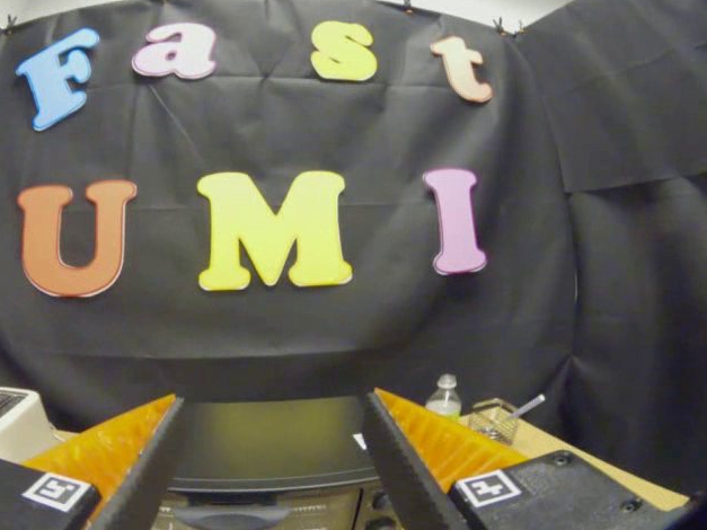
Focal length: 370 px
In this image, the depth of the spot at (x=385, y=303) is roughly 862 millimeters.
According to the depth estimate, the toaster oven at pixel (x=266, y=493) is 275 millimeters from the camera.
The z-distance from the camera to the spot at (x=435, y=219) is 925 millimeters.
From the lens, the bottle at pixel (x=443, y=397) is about 554 millimeters away.
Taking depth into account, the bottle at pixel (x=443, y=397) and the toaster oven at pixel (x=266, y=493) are 356 millimeters apart.
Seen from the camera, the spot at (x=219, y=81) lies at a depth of 820 millimeters.
